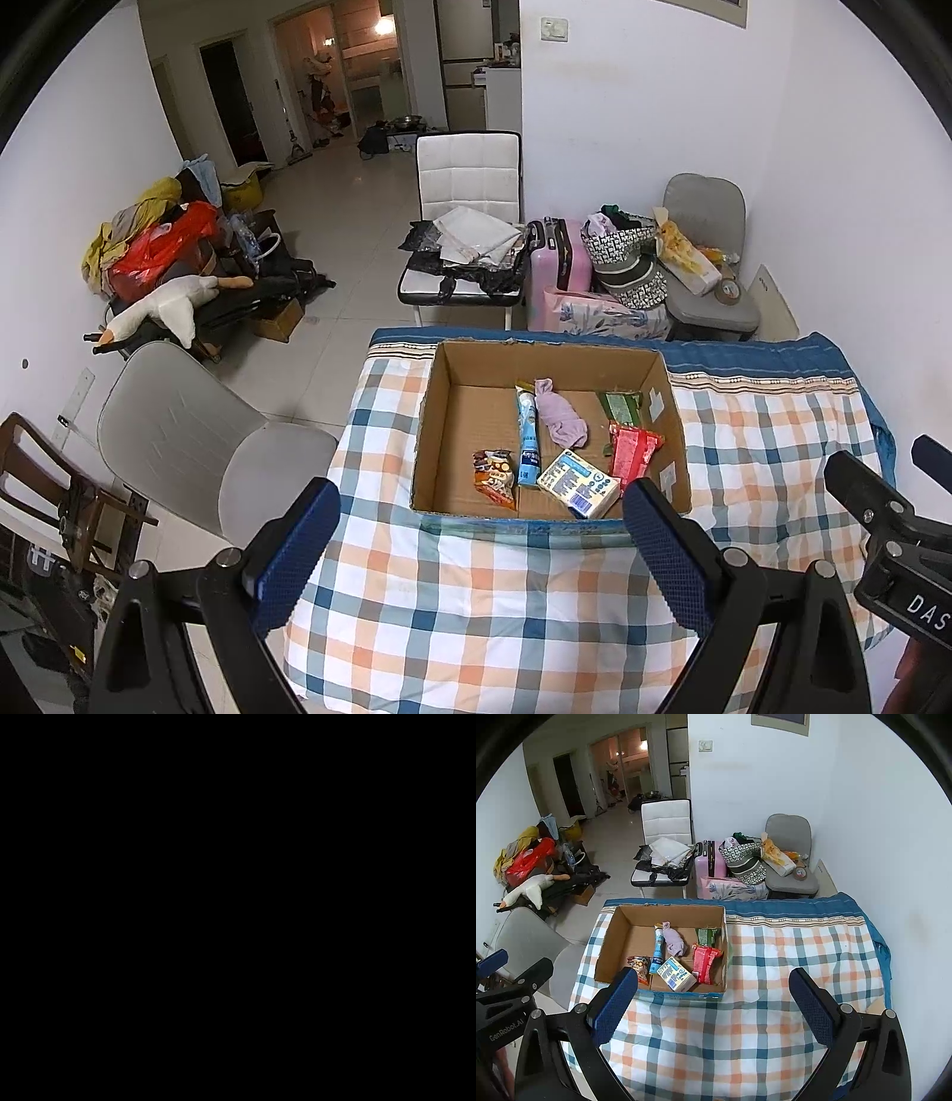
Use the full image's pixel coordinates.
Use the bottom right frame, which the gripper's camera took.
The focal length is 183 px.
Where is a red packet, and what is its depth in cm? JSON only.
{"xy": [705, 962], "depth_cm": 46.3}
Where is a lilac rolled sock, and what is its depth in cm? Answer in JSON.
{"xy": [675, 941], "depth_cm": 52.8}
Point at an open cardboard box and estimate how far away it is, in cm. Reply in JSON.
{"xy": [606, 943], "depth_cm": 45.5}
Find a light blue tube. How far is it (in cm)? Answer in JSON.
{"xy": [658, 951], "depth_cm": 51.8}
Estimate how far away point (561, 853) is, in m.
1.537
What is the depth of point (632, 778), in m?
3.173
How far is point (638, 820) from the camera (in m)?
2.885
